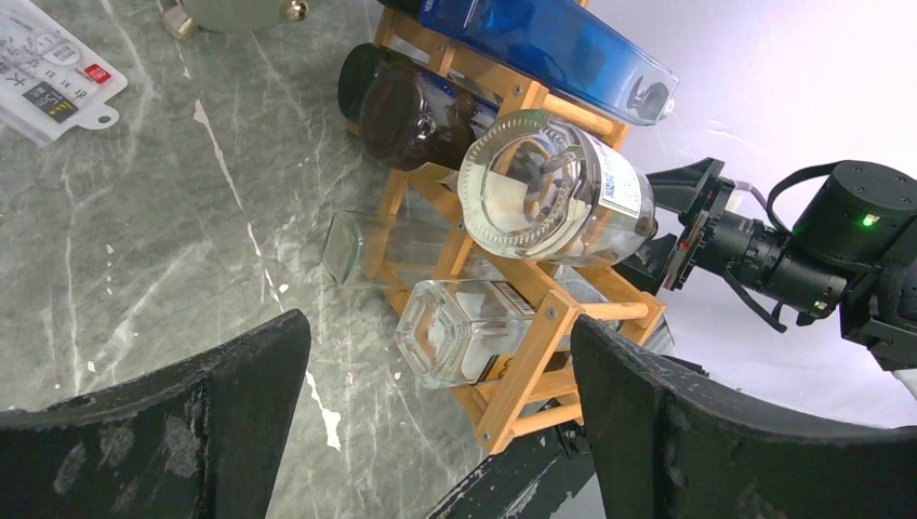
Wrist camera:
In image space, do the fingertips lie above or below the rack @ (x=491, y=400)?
above
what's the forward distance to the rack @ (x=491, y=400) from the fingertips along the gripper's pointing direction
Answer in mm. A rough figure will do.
51mm
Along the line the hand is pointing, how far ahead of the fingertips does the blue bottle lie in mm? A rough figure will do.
268mm
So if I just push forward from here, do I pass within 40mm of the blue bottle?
no
